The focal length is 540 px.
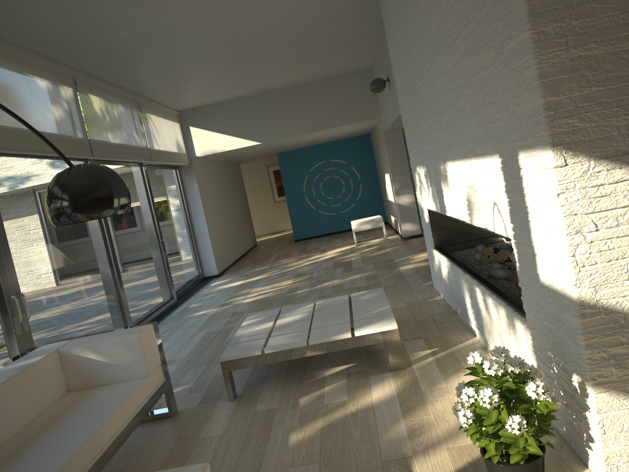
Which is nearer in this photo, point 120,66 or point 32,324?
point 32,324

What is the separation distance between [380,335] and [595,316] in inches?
70.1

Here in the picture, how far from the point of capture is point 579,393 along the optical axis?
6.93 ft

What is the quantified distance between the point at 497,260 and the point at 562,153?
2.20 m

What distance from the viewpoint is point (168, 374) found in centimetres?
369

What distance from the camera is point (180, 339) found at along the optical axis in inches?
227

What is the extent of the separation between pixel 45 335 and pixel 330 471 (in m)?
3.04

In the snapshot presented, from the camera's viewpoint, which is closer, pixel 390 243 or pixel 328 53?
pixel 328 53

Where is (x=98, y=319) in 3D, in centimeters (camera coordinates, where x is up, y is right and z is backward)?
(-90, -216, -546)

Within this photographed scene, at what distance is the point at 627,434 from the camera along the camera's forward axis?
2.03 meters

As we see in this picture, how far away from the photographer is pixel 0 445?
274 cm

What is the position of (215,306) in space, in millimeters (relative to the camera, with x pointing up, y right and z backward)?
(-1027, -1307, -7177)

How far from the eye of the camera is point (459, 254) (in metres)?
5.02

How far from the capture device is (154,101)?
8359mm

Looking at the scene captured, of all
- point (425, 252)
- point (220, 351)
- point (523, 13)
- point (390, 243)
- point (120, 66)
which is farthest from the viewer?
point (390, 243)

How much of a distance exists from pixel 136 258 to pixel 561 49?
5997 mm

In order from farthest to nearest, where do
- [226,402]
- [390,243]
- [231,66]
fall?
1. [390,243]
2. [231,66]
3. [226,402]

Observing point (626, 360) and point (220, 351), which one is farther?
point (220, 351)

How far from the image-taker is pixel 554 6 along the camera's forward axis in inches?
74.5

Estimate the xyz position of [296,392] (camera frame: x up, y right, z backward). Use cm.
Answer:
(-108, -12, -362)

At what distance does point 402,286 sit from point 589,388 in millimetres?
4105

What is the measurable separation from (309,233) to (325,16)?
7743 mm

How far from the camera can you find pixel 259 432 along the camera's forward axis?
313cm
